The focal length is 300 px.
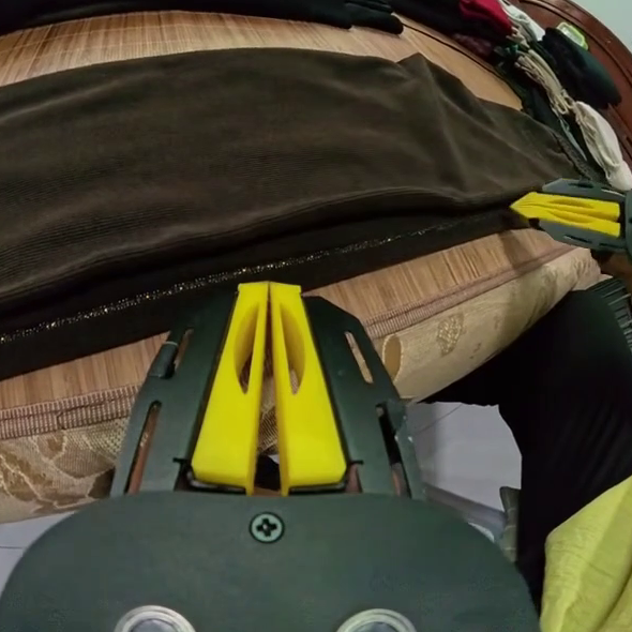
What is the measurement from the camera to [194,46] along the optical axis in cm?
29.7

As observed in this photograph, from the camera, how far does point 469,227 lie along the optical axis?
34.9cm

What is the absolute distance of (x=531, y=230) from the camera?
1.430 feet

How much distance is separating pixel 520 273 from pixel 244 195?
389mm

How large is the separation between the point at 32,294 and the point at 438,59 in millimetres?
1111

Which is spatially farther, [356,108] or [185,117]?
[356,108]

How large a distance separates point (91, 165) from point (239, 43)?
0.34 meters

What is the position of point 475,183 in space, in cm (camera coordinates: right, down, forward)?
(23.1, -17.8, 37.4)

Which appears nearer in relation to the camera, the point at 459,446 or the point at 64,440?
the point at 64,440

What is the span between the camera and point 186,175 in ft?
0.70

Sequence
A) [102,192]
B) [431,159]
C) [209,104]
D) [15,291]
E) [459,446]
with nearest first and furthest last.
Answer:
1. [15,291]
2. [102,192]
3. [209,104]
4. [431,159]
5. [459,446]

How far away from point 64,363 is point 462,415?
1.37 meters

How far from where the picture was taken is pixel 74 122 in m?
0.18

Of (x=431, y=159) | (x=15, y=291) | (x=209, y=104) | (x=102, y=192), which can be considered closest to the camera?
(x=15, y=291)

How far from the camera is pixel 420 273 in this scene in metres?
0.30

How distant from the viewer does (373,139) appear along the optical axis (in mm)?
319

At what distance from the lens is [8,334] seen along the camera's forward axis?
12.6 centimetres

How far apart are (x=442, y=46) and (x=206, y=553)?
4.557ft

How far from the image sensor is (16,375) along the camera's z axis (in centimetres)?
12.9

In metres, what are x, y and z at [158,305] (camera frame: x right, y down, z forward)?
(-0.104, -0.006, 0.181)

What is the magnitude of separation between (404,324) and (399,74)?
0.41 metres

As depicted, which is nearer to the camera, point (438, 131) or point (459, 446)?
point (438, 131)

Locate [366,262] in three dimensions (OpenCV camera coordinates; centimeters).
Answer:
(4.6, -4.7, 26.8)
